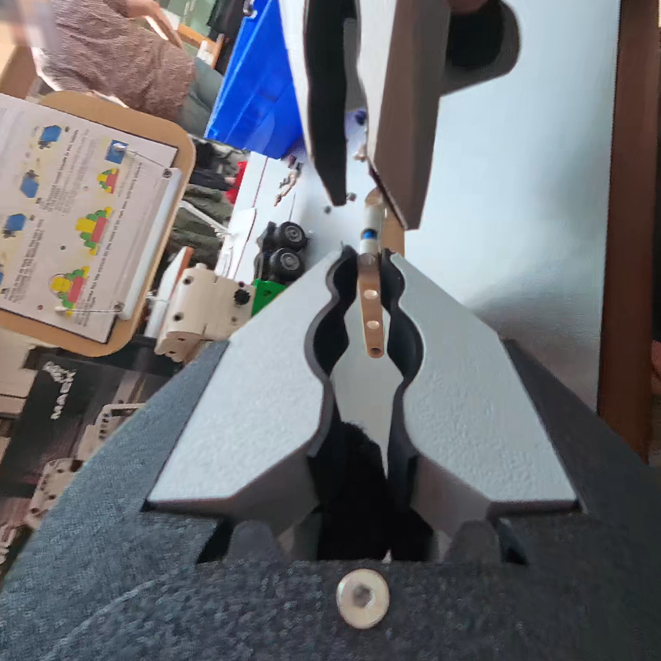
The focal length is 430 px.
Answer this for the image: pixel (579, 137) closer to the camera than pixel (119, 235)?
Yes.

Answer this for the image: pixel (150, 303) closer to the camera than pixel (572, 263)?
No.

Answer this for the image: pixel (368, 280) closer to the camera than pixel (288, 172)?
Yes.

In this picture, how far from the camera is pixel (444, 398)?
3.2 inches.

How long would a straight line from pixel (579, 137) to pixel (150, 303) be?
81.0 inches.

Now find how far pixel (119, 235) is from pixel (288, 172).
9.8 inches.

